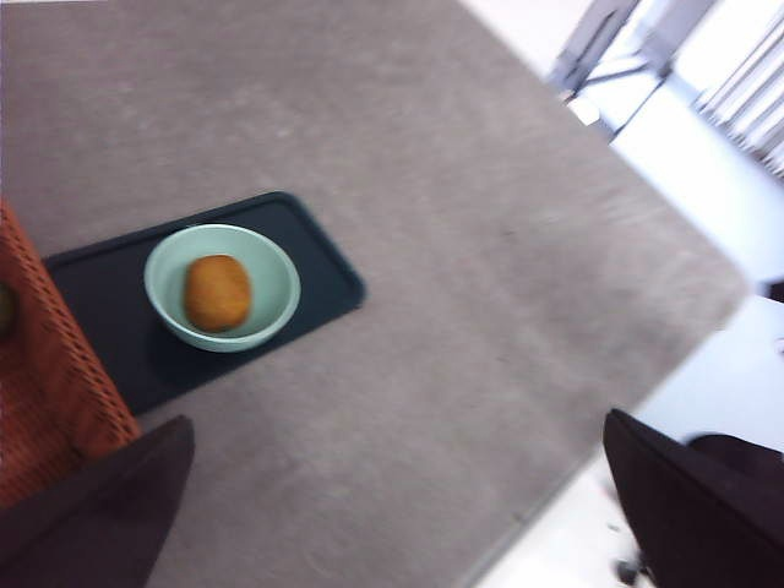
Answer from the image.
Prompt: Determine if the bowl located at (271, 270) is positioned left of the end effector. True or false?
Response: true

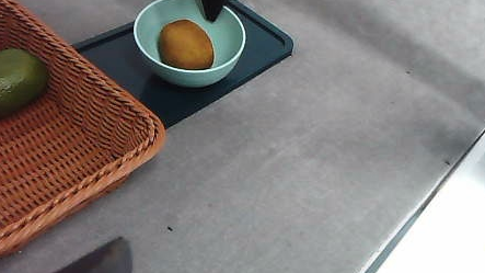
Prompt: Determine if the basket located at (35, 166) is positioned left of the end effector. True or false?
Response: true

